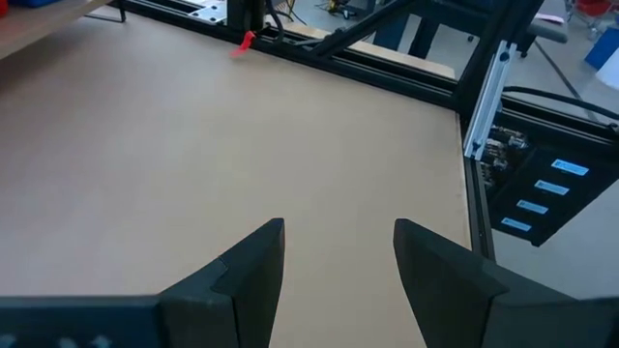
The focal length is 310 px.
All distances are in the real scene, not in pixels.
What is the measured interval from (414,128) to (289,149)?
179mm

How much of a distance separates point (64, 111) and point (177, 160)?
0.142m

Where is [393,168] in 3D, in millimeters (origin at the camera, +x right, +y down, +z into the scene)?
(95, -10, 367)

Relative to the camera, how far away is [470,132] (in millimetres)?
397

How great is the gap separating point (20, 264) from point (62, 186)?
7.9 centimetres

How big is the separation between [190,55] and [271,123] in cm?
21.0

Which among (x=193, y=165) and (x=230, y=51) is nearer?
(x=193, y=165)

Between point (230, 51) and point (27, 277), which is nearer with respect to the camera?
point (27, 277)

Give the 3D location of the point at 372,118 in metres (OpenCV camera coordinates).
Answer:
(0.084, -0.081, 0.435)

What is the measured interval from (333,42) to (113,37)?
1.138ft

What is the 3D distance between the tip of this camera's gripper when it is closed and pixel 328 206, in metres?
0.207

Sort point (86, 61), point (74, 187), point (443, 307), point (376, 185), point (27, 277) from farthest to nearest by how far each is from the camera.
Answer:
point (86, 61) → point (376, 185) → point (74, 187) → point (27, 277) → point (443, 307)

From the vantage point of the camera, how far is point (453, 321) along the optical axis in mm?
70

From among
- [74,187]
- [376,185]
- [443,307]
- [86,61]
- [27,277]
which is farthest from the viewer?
[86,61]

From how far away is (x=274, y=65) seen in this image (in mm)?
502

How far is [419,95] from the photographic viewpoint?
47.4cm

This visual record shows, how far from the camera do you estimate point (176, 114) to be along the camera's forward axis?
0.390m

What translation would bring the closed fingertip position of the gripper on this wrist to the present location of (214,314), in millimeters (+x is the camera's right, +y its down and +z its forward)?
(-25, 2, -61)

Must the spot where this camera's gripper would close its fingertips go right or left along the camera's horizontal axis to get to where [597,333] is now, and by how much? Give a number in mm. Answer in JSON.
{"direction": "right", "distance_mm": 26}

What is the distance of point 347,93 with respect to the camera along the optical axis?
0.470 m

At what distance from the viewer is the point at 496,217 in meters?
0.553

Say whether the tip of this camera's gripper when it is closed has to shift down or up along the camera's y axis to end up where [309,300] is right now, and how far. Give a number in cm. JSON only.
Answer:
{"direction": "down", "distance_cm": 7.9}

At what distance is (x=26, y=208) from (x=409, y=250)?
305mm

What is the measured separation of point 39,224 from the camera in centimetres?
24.4

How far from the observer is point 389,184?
349mm

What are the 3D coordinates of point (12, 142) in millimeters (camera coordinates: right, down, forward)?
(-286, -33, 295)

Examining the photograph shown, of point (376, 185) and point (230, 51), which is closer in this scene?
point (376, 185)
